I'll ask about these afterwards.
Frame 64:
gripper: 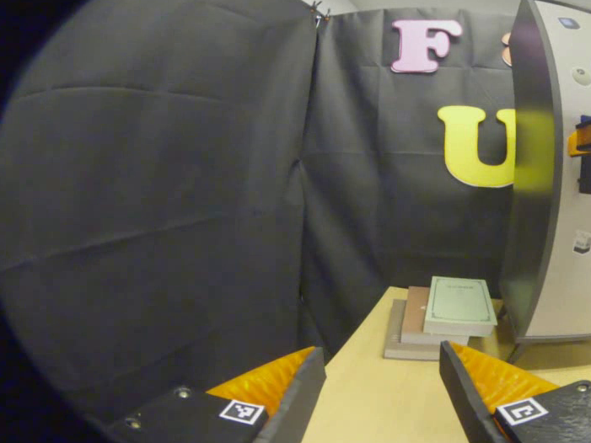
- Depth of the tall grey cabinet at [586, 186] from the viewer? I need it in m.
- That's 0.221 m.
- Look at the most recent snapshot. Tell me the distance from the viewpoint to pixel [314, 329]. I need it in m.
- I'd estimate 1.166 m.
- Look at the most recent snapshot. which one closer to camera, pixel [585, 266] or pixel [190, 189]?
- It's pixel [585, 266].
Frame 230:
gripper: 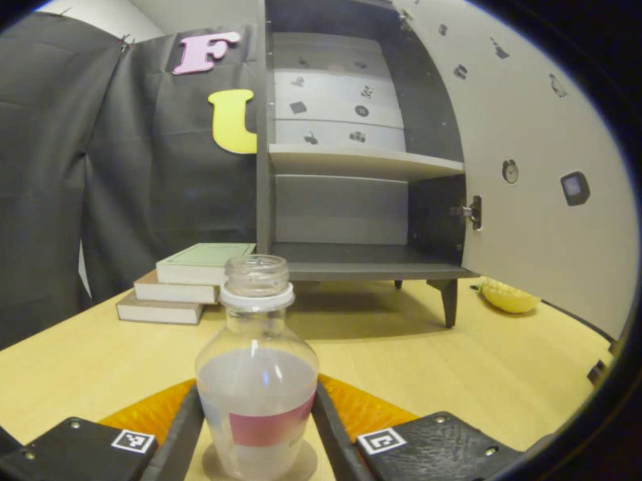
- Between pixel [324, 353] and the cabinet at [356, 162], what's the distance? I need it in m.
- Just about 0.378 m.
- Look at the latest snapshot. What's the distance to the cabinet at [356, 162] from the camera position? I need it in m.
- Roughly 0.450 m.
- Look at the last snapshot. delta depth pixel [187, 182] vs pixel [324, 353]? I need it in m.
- 0.403 m, approximately.
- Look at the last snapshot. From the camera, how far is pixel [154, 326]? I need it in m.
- It's about 0.384 m away.
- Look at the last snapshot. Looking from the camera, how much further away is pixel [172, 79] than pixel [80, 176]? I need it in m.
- Estimated 0.116 m.
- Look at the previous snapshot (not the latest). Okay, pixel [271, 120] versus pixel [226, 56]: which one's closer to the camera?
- The closer one is pixel [226, 56].
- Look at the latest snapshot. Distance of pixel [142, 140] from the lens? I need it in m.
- It's roughly 0.737 m from the lens.
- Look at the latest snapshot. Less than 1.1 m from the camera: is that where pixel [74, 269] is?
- Yes.
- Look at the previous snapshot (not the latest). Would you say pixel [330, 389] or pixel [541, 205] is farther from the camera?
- Pixel [330, 389] is the farther one.
